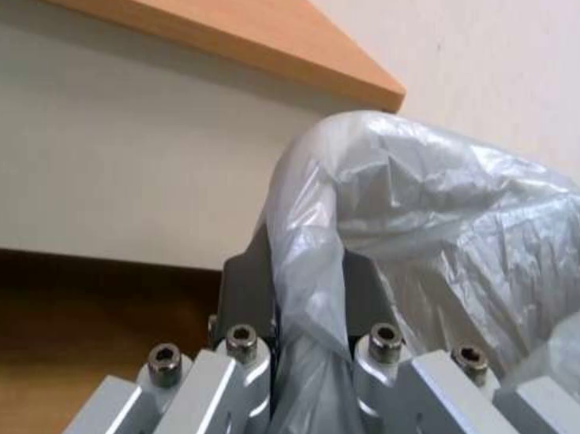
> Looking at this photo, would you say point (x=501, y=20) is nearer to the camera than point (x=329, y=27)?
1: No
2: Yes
1
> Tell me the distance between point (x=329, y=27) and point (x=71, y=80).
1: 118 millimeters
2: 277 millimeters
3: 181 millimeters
2
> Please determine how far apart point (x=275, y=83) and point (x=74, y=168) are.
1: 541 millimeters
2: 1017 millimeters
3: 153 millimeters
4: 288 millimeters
3
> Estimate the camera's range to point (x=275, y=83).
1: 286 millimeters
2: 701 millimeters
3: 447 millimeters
1
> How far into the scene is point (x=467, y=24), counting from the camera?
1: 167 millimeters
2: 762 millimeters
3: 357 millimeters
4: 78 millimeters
2
